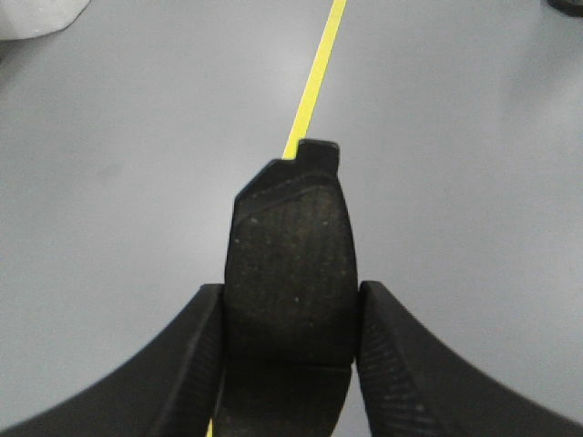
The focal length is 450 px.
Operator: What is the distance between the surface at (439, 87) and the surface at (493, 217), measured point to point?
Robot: ~0.547 m.
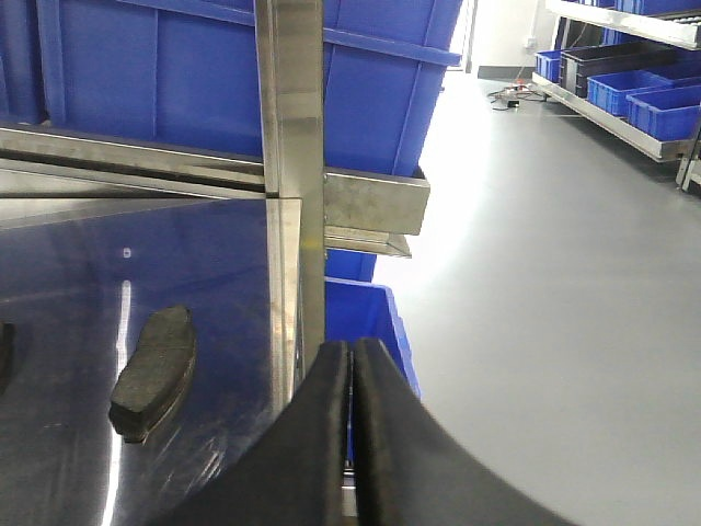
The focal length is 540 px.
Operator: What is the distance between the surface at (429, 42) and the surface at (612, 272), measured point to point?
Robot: ~1.909 m.
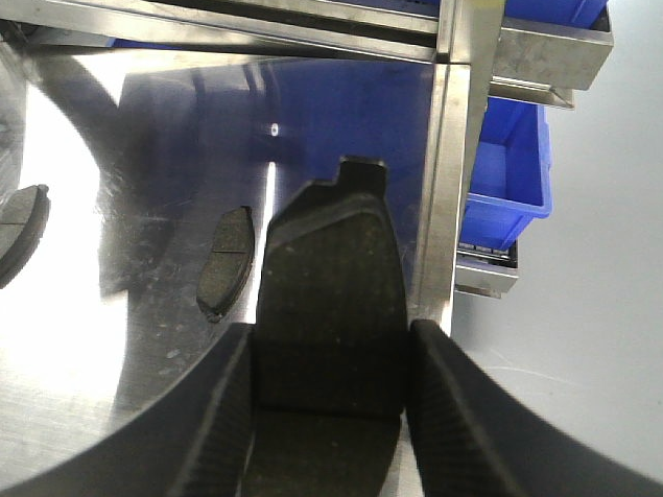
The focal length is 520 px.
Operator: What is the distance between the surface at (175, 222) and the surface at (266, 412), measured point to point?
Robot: ~0.393 m.
